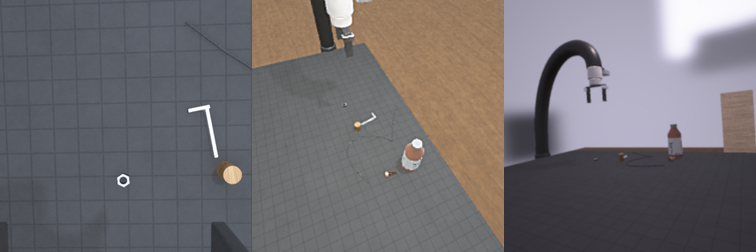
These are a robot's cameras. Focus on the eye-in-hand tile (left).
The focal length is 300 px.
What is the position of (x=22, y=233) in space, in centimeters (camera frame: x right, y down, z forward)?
(-14.8, 15.4, 43.3)

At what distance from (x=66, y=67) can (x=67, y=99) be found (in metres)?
0.044

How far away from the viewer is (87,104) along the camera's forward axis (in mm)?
418

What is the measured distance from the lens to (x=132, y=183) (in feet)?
1.383

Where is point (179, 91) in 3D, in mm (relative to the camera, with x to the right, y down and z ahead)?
(73, -48, 412)

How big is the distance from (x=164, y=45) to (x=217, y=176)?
194 millimetres

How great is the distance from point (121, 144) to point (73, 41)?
0.157m

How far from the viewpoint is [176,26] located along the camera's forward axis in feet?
1.336

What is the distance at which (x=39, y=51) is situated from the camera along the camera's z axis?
0.417 m

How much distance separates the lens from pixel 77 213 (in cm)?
42.8

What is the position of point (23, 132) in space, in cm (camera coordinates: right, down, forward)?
(-14.4, 0.9, 42.5)

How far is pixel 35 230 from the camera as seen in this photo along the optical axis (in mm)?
432

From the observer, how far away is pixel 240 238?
0.419m

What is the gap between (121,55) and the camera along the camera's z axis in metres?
0.413

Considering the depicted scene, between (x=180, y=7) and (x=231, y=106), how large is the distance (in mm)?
150

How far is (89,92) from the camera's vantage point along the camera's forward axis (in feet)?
1.369
